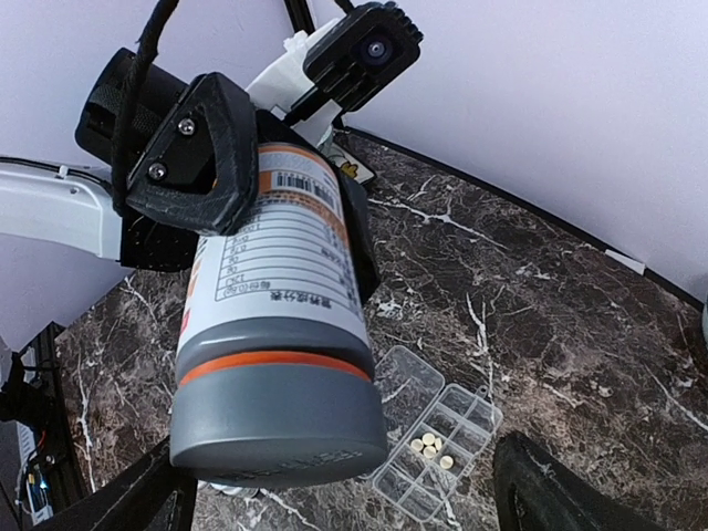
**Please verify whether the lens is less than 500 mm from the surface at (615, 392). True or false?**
True

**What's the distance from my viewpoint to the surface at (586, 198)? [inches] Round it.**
17

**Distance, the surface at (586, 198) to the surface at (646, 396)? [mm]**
263

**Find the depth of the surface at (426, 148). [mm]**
637

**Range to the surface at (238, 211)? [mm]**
96

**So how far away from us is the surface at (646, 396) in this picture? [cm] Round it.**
29

